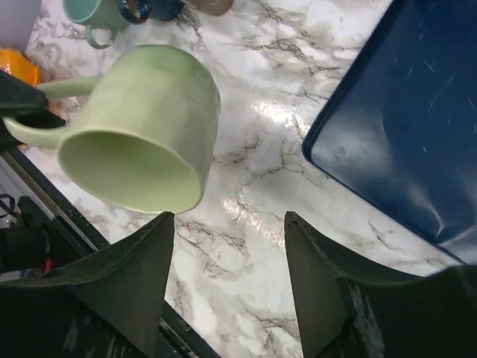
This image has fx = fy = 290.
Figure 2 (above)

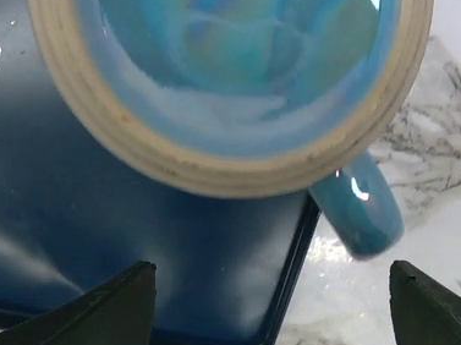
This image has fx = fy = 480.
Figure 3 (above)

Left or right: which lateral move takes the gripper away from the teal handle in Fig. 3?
Left

